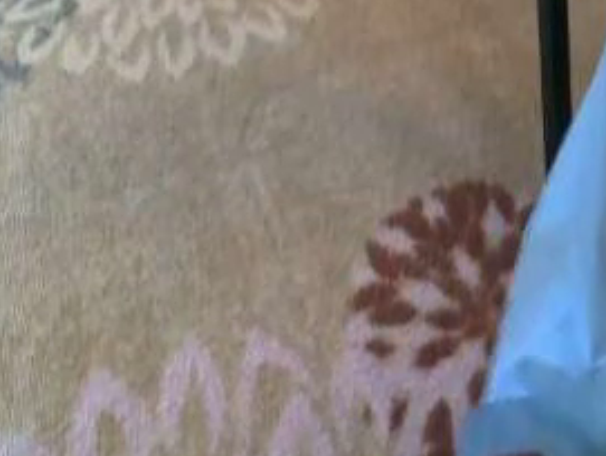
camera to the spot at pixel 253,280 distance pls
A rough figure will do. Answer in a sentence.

The distance from the camera to the spot at pixel 253,280 is 54 cm.

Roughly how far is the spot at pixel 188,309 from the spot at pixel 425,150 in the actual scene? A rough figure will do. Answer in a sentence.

The vector from the spot at pixel 188,309 to the spot at pixel 425,150 has a length of 22 cm.

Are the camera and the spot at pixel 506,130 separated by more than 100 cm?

No.

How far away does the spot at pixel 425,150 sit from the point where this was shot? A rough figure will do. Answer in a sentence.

The camera sees the spot at pixel 425,150 at a depth of 60 cm.

